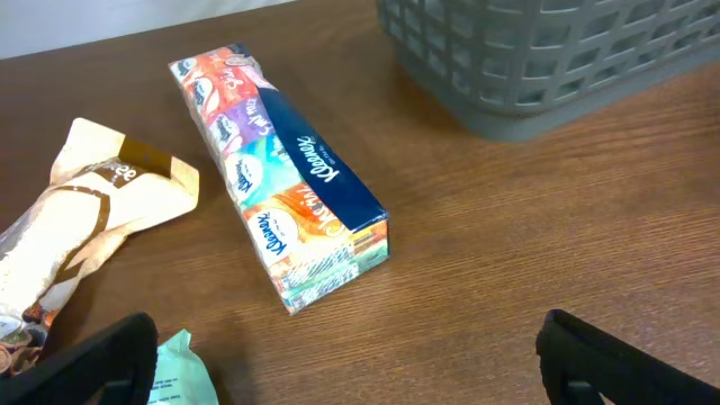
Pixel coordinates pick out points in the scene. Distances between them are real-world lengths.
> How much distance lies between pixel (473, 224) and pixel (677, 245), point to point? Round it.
13 centimetres
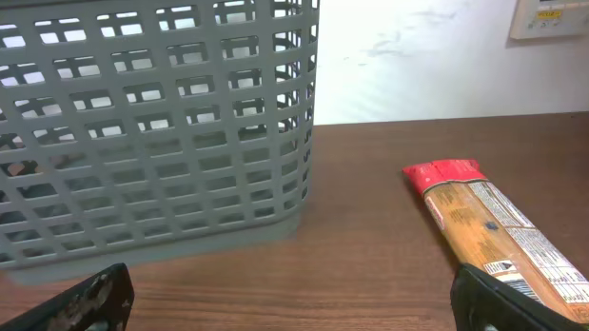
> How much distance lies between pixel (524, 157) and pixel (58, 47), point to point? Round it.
57 centimetres
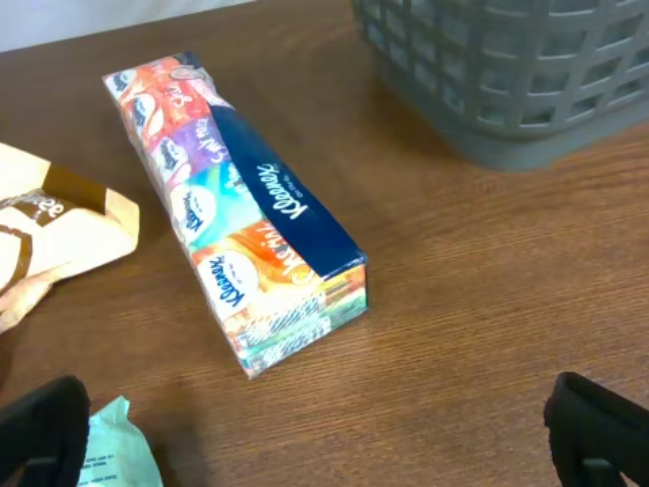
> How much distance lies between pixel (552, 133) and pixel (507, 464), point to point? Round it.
20 centimetres
